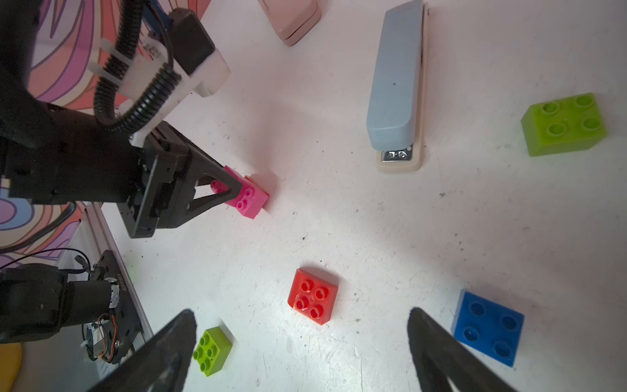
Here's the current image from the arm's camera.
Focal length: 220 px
Relative to the camera, point 146,170 sits at a depth of 0.157m.
Point 279,16 and point 559,55 sit about 0.319m from each other.
The estimated distance from point 453,180 to point 160,301 is 0.416m.
Along the camera's viewing axis, point 369,351 is 0.192m out.
